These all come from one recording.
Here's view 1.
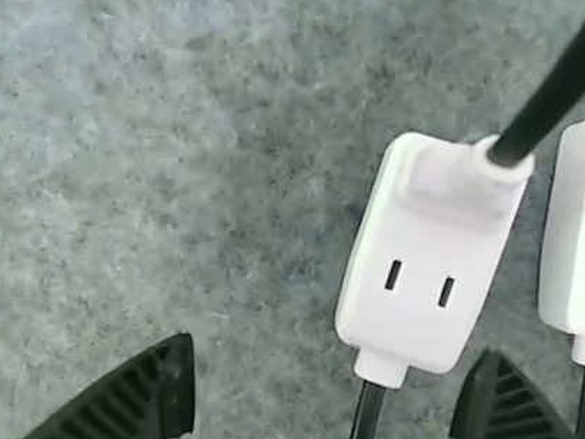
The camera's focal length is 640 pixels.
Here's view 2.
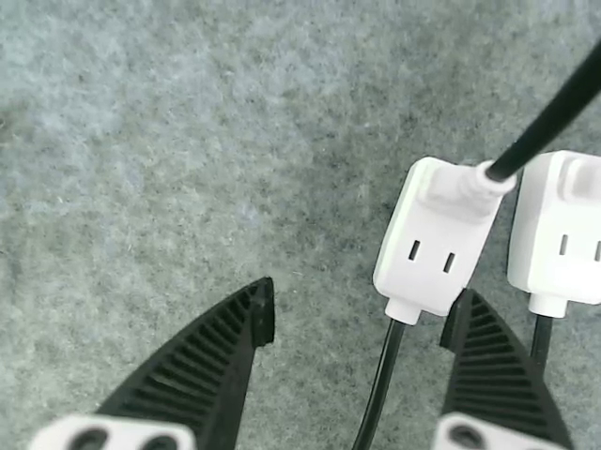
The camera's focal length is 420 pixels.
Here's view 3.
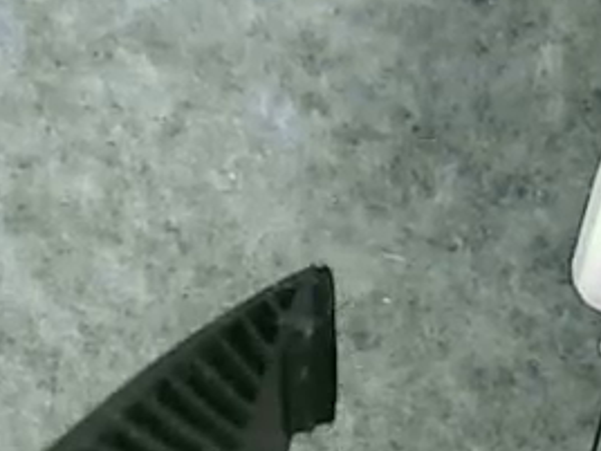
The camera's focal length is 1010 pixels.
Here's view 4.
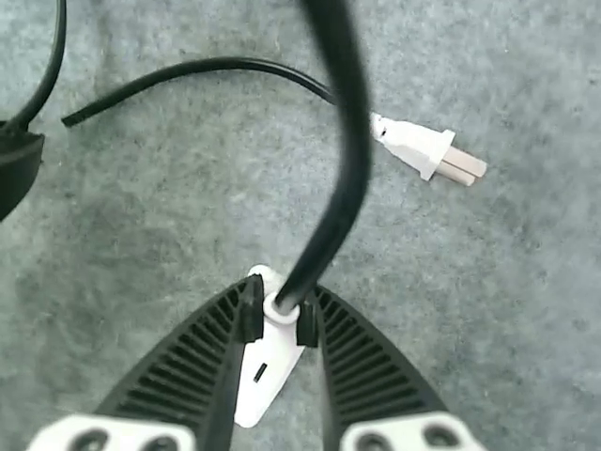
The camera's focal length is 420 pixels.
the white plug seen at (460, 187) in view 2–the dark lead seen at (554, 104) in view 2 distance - 0.047 m.
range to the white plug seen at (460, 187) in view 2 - 0.118 m.
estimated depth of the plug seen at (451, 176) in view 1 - 0.126 m.
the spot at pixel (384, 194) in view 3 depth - 0.161 m.
